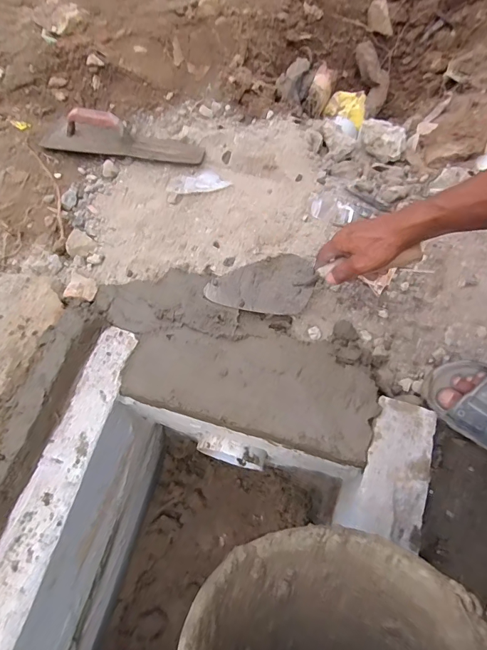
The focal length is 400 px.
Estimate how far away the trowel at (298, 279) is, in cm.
57.5
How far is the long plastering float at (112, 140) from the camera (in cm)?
73.2
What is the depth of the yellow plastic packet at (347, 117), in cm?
97.7
